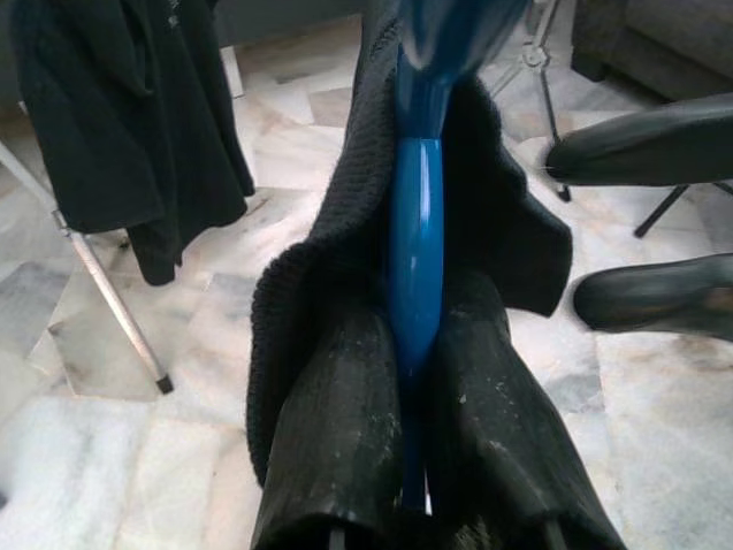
Figure out whether the spot at (326, 350) or the spot at (70, 304) is nearer the camera.
the spot at (326, 350)
Farther one, the spot at (62, 308) or the spot at (704, 302)?
the spot at (62, 308)
Estimate how far from the lens the spot at (107, 173) is.
57.3 cm
Depth reading at the spot at (635, 479)?
79.2 cm
Guess how far the spot at (55, 67) is from the lens.
48.5 cm
dist the spot at (62, 308) to the spot at (70, 304)?
1.9 cm
